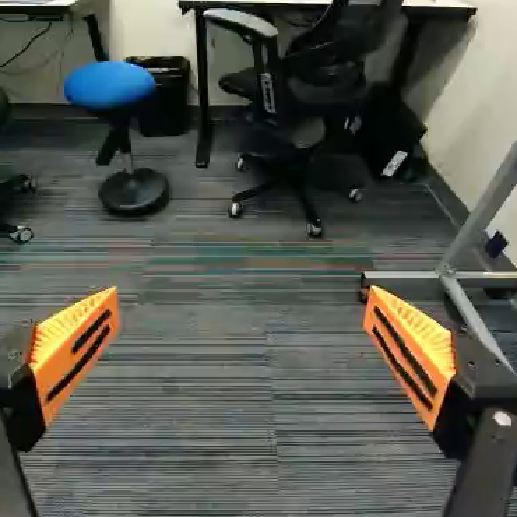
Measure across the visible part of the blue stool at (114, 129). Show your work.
True size ≈ 61.3 cm
Edge pixels: (105, 61), (127, 216)
Size in the image = √((127 − 105)² + (216 − 61)²) = 157 px
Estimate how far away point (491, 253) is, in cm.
127.5
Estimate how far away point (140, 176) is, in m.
1.593
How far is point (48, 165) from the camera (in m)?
1.818
